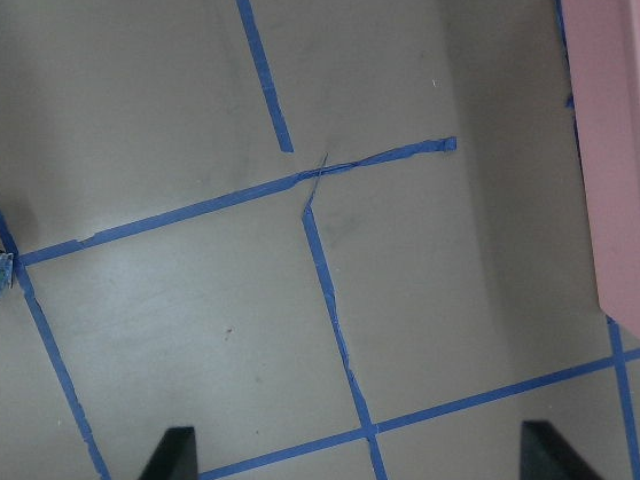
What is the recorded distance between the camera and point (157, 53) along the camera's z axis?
41.3cm

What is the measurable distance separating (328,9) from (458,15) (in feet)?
0.33

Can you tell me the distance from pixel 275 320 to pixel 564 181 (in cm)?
27.0

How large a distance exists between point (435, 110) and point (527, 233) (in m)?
0.13

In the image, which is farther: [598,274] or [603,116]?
[598,274]

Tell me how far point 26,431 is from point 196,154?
0.956 ft

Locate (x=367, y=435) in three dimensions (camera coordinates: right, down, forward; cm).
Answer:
(4.3, 17.8, 48.3)

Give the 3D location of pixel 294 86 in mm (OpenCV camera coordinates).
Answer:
(-20, -122, 422)

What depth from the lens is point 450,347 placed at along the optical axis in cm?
47.0

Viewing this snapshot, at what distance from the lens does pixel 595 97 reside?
394 millimetres

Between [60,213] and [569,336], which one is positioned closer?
[60,213]

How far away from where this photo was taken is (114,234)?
1.437 feet

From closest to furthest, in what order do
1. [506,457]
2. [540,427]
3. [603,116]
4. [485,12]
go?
[540,427]
[603,116]
[485,12]
[506,457]

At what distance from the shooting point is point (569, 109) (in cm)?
43.6

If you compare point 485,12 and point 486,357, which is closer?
point 485,12

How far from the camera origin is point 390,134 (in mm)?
433

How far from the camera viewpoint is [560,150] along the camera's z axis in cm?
44.2

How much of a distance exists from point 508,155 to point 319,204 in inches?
6.33

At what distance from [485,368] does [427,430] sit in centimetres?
7.8

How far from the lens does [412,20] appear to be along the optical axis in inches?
16.41

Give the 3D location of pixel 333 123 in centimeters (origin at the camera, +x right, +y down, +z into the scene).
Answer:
(1.1, -9.4, 42.9)

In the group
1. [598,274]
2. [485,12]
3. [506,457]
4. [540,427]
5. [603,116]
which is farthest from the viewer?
[506,457]

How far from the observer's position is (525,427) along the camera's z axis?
14.2cm
